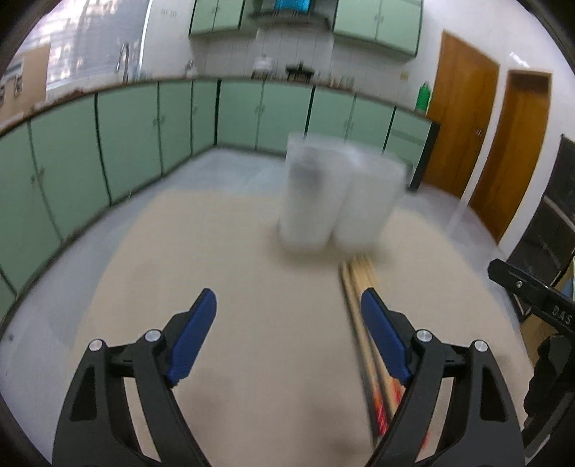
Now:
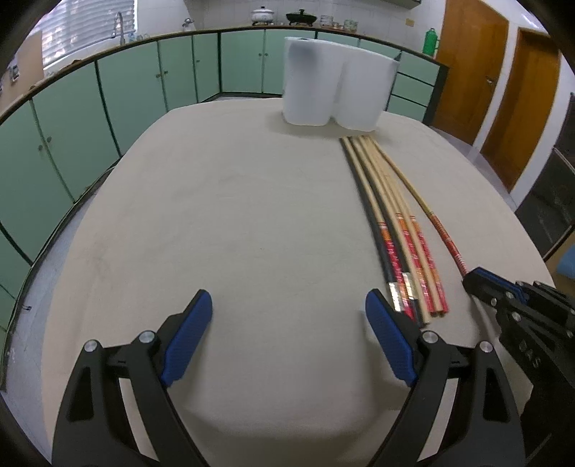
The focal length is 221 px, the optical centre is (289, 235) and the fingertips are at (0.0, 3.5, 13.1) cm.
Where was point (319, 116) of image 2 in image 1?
[318, 240]
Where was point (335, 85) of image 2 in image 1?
[337, 205]
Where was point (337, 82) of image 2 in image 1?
[340, 202]
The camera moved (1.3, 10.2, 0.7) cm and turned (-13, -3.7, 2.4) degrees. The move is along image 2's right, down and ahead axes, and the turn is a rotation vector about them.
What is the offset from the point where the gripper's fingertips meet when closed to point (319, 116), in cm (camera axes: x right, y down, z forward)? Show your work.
Match in image 1: (318, 240)
Lens distortion: too large to triangulate
Depth ≈ 26.9 cm
Right of the camera ≈ 4.1 cm
Down from the camera ≈ -16.2 cm
Offset = (right, down, depth) − fingertips = (4.1, -16.2, 26.9) − (0.0, 3.5, 13.1) = (4.1, -19.7, 13.8) cm
Would closing now pinch that exact spot? no
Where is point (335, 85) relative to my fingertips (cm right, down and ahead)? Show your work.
Match in image 1: (337, 205)
Lens distortion: too large to triangulate
Depth ≈ 23.0 cm
Right of the camera ≈ 5.7 cm
Down from the camera ≈ -19.1 cm
Offset = (right, down, depth) − fingertips = (5.7, -19.1, 23.0) − (0.0, 3.5, 13.1) = (5.7, -22.6, 9.9) cm
Would closing now pinch that exact spot? no
